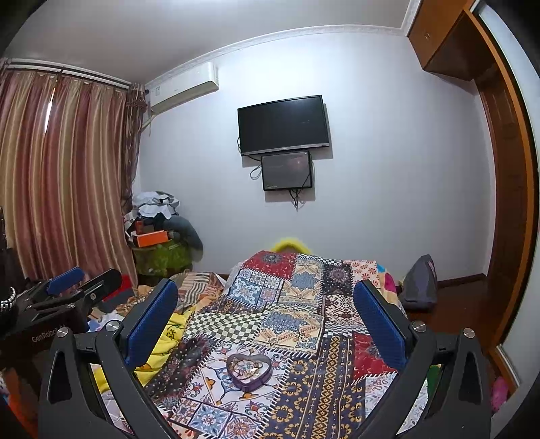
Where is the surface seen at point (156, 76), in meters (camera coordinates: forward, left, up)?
(1.812, 1.305, 1.792)

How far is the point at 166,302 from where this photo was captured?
0.101m

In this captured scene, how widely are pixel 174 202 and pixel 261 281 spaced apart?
51.43 inches

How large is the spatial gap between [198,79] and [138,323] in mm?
2172

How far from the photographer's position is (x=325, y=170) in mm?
1560

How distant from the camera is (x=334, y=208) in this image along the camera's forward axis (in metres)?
1.592

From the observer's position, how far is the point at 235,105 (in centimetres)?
168.6

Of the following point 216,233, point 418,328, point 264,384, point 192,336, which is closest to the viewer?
point 418,328

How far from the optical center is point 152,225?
165.5 centimetres

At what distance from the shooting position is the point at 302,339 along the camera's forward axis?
0.476 meters

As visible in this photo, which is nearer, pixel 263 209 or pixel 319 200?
pixel 319 200

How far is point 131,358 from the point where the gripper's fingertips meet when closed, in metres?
0.091

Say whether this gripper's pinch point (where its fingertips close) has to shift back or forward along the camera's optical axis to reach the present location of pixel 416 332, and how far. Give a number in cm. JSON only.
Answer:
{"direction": "back", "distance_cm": 7.5}

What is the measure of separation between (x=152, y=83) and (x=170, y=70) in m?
0.309

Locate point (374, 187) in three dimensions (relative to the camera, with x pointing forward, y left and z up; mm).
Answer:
(1460, -879, 286)

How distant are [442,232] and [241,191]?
6.060 feet

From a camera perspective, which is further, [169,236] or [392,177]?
[169,236]

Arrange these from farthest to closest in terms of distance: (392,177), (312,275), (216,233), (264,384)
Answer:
1. (216,233)
2. (392,177)
3. (312,275)
4. (264,384)

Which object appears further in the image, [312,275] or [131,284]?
[131,284]

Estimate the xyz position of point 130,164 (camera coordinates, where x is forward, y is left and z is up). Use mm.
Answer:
(1948, 1509, 663)

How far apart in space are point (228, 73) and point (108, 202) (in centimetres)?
172.8

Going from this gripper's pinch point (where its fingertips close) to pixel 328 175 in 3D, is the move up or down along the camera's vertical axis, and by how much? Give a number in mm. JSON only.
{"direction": "up", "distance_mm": 416}

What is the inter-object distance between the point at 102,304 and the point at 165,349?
32.67 inches

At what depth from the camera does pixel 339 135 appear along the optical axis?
1474 mm

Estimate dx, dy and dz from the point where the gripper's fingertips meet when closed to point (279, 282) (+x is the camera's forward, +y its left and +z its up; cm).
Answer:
(79.3, -7.5, -23.0)

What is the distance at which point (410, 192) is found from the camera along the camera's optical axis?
1.363 metres

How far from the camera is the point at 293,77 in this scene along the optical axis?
148.4cm
